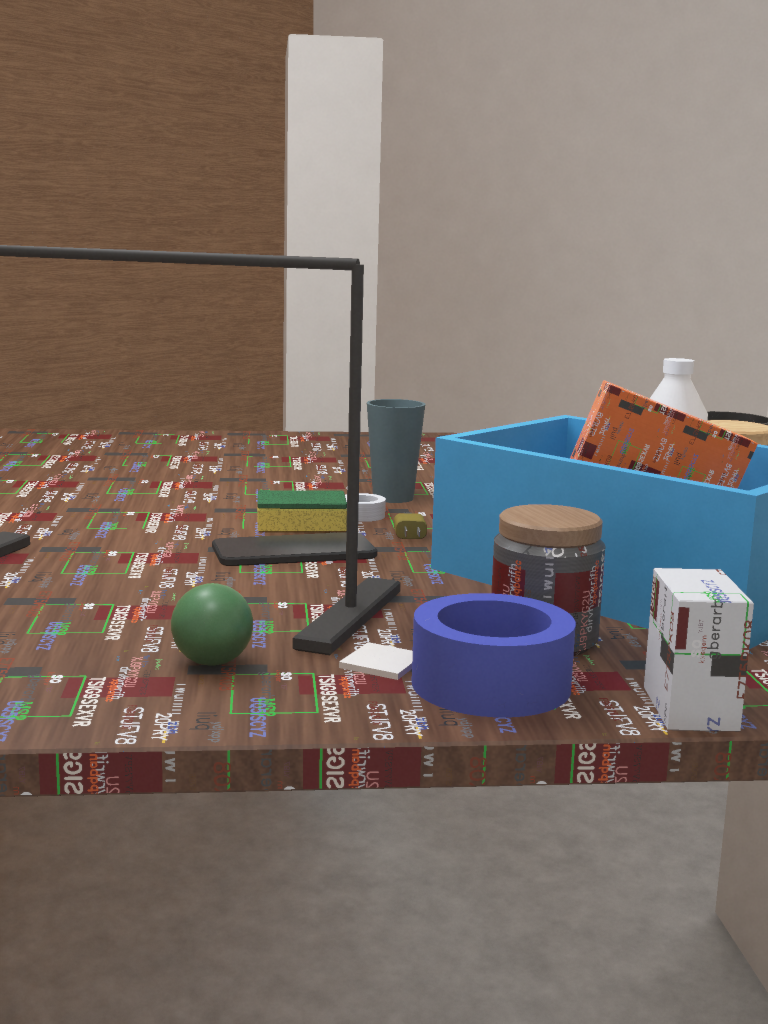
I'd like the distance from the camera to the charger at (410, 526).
roughly 116.6cm
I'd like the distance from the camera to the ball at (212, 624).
roughly 79.6cm
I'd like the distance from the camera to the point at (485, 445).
roughly 101.2cm
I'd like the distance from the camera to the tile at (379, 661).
roughly 82.9cm
